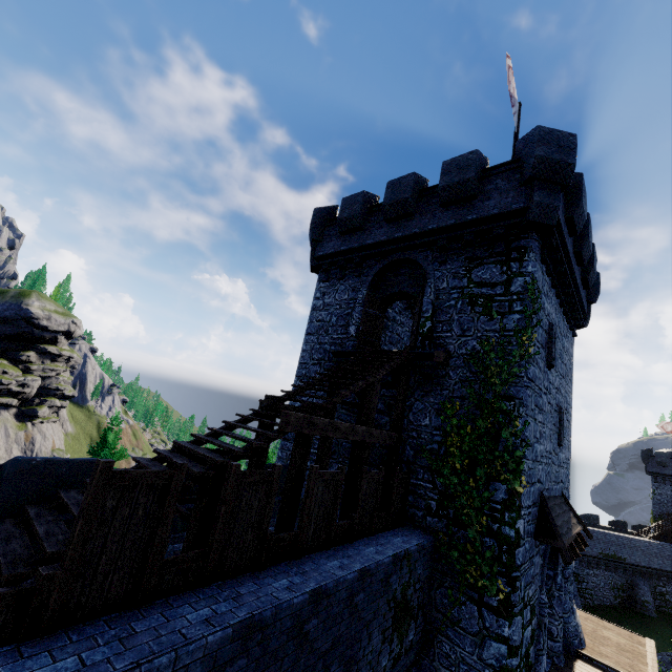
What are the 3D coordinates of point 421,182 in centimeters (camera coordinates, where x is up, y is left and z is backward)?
(649, -361, -1417)

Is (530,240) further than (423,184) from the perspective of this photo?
No

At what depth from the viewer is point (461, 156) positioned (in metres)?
12.5

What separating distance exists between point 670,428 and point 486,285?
5088cm

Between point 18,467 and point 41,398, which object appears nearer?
point 18,467

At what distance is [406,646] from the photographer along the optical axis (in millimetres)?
8305

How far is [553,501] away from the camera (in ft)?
39.2

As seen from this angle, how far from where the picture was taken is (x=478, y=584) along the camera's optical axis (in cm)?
885

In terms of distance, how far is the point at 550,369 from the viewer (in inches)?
475

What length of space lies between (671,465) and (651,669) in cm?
4254

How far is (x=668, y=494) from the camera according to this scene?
4231cm

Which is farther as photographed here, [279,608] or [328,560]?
[328,560]

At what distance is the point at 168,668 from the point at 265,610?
1389 millimetres

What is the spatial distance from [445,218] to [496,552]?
10.8 meters

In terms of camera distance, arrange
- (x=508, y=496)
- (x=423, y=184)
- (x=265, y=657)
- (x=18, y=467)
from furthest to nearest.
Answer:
(x=423, y=184), (x=508, y=496), (x=18, y=467), (x=265, y=657)

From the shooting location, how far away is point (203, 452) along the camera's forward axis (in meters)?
6.33

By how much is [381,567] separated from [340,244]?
12950 mm

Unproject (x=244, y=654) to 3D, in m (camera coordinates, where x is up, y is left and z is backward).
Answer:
(-4.06, 1.17, -4.28)

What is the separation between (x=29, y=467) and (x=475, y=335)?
11.4 m

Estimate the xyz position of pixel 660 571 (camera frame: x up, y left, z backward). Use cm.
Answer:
(-2517, -3470, -3588)

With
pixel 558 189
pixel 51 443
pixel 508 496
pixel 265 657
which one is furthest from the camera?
pixel 51 443

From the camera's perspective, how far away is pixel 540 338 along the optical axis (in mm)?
11047

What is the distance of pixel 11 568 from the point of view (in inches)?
157
